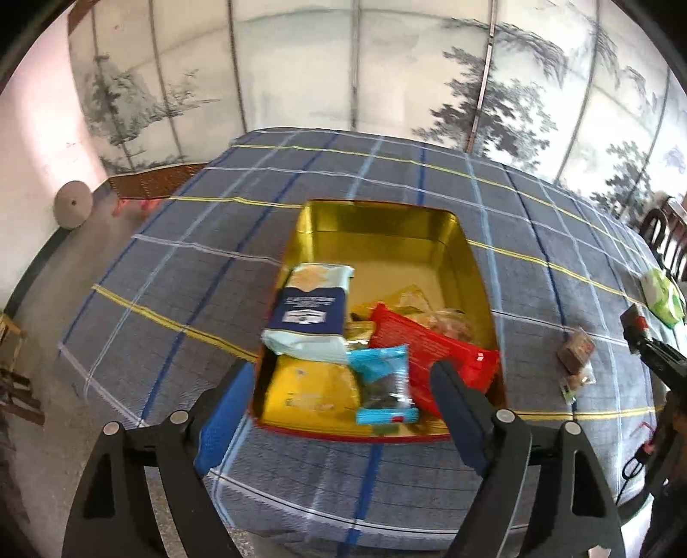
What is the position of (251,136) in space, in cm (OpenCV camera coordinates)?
(-23.1, -39.7, 56.5)

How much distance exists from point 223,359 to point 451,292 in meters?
0.236

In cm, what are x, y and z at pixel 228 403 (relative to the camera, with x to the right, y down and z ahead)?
(-4.1, 4.0, 8.2)

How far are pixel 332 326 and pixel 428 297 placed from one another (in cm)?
12.6

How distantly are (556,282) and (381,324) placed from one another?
0.912ft

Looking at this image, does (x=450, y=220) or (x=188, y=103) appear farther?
(x=188, y=103)

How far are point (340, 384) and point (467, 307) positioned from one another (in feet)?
0.492

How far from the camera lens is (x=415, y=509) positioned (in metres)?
0.139

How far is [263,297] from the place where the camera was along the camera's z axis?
25.9cm

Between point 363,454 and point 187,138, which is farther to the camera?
point 187,138

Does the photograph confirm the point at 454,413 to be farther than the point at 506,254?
No

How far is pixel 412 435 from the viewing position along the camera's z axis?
0.146 m

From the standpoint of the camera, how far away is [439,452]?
0.170m

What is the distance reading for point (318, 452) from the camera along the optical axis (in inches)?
6.75

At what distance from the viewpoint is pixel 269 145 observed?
51.4 cm

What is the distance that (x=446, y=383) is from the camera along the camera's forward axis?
90mm

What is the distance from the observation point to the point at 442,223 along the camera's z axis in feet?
0.932

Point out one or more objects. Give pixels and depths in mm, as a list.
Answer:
- small light-blue candy [384, 384]: 160 mm
- gold tin [378, 228]: 305 mm
